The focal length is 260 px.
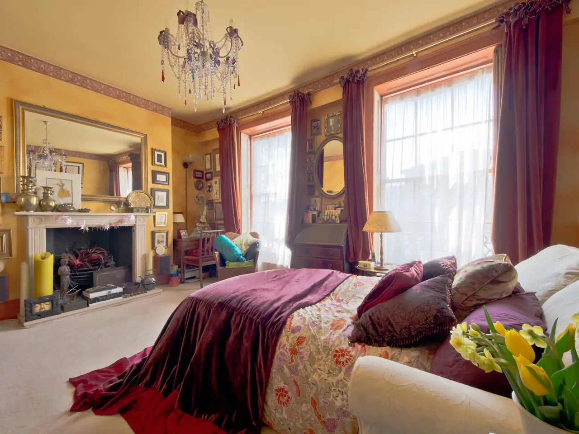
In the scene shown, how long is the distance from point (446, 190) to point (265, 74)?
2.76 meters

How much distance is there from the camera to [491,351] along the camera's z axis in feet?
1.72

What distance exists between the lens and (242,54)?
123 inches

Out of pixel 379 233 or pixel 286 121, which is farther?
pixel 286 121

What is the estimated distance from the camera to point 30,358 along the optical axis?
6.58ft

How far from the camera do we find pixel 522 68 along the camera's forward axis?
7.41ft

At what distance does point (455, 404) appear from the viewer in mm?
697

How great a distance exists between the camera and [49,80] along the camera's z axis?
319cm

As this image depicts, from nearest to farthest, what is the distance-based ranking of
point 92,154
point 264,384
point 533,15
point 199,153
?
point 264,384 → point 533,15 → point 92,154 → point 199,153

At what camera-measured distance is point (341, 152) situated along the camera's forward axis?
3615mm

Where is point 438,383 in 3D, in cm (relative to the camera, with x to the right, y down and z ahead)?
(43, 49, 76)

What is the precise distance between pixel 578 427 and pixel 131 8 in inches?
142

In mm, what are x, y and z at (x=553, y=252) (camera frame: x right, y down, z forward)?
(1495, 202, 1511)

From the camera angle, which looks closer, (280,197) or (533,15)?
(533,15)

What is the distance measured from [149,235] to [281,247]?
7.31 ft

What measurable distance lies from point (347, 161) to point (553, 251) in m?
2.17

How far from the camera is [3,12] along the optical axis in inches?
93.0

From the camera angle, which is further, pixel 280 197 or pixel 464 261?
pixel 280 197

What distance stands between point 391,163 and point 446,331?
2.53 meters

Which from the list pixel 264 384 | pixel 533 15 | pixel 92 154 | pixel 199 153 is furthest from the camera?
pixel 199 153

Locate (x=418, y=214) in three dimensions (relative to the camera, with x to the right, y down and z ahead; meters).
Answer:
(1.48, -0.03, 3.00)

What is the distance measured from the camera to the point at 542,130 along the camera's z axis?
2217mm

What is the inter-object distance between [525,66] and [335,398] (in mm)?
2998
